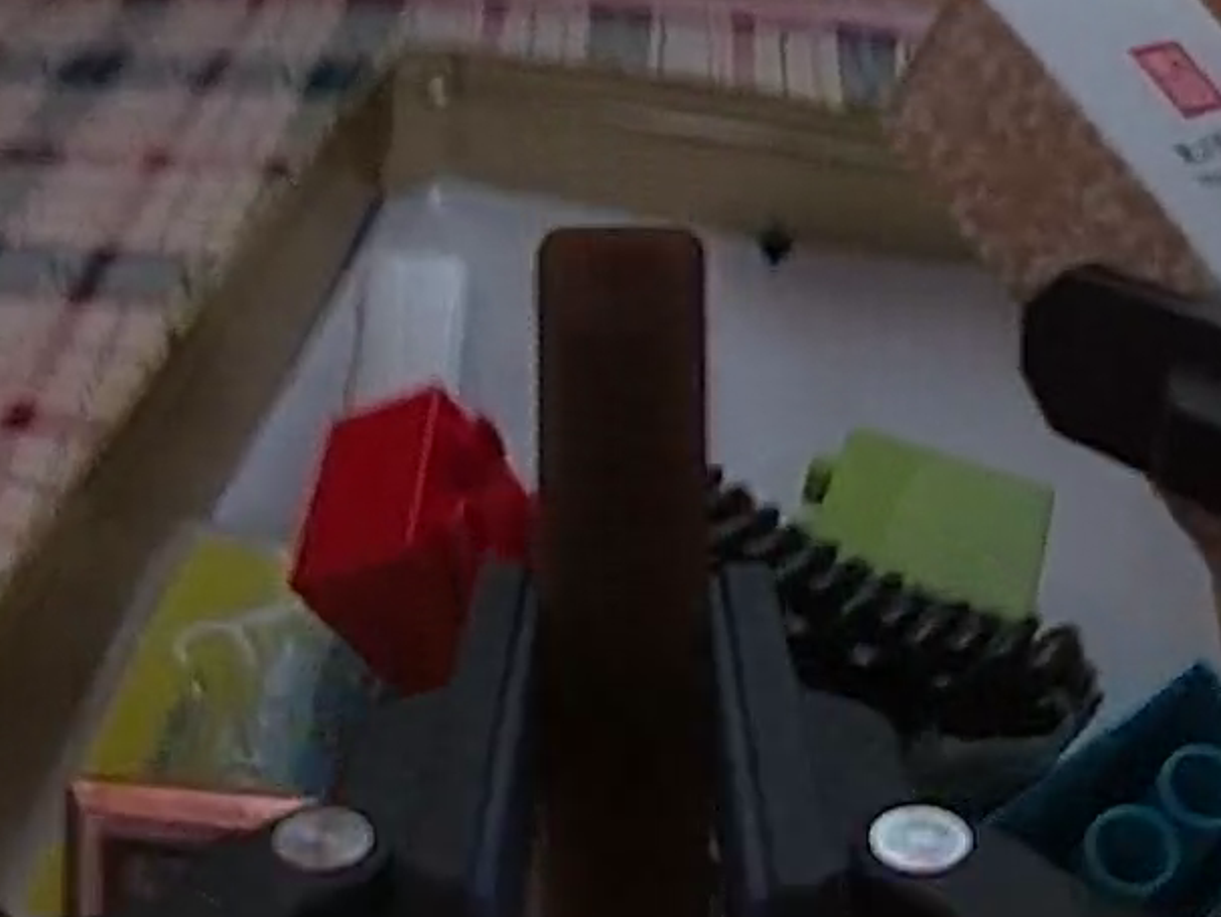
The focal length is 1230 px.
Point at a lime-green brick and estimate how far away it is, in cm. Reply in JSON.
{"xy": [933, 518], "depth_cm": 19.6}
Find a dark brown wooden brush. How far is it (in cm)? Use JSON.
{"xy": [625, 645], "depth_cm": 11.1}
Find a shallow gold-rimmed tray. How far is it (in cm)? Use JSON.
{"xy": [635, 113], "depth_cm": 29.1}
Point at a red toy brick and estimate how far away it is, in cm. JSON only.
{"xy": [401, 506], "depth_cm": 15.2}
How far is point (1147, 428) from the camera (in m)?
0.112
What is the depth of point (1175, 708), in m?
0.156
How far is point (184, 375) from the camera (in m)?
0.196
